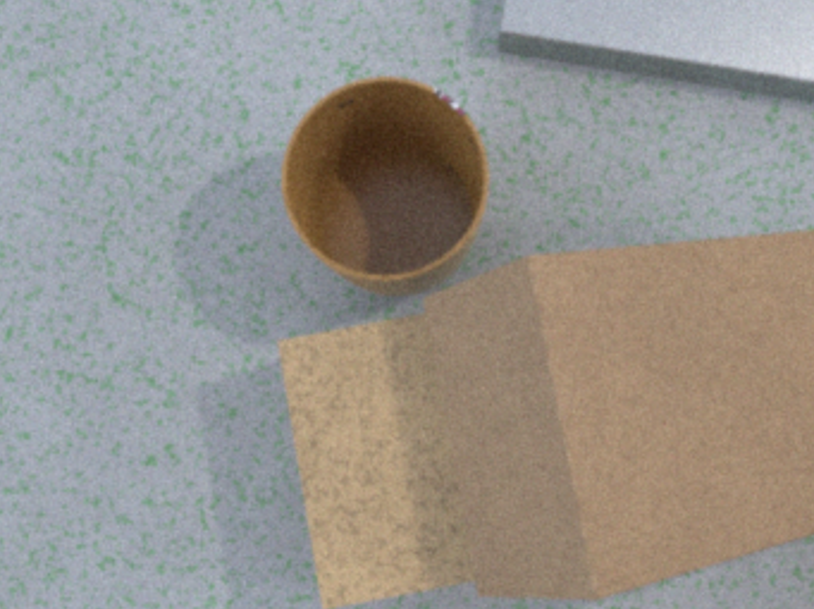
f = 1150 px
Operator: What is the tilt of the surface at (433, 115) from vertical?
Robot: 2°.
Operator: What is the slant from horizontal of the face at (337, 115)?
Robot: 88°.
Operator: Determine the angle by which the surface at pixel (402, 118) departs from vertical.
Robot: 3°.
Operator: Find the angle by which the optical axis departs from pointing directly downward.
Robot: 7°.
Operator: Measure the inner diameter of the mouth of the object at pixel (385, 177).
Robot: 5.1 cm.
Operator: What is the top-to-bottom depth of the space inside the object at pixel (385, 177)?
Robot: 5.4 cm.
